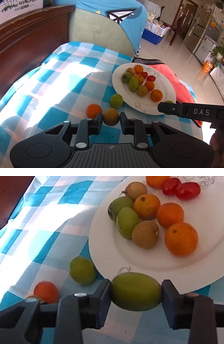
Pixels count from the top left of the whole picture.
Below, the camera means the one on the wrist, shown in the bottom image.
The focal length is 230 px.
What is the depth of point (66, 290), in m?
0.258
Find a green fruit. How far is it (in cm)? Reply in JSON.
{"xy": [136, 291], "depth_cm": 12.9}
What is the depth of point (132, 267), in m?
0.234
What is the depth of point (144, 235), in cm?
23.5
